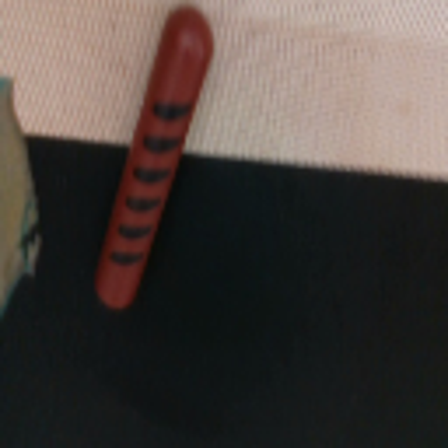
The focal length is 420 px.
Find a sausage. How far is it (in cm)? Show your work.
Location: (155, 159)
Opposite edges: (130, 151), (177, 165)
Apparent size = √((177 - 130)² + (165 - 151)²) = 49 px
True size ≈ 1.9 cm
Depth = focal length · true size / apparent size = 420 · 1.9 / 49 = 16.3 cm
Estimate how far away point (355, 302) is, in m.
0.22
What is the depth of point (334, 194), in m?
0.20
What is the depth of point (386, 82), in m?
0.18
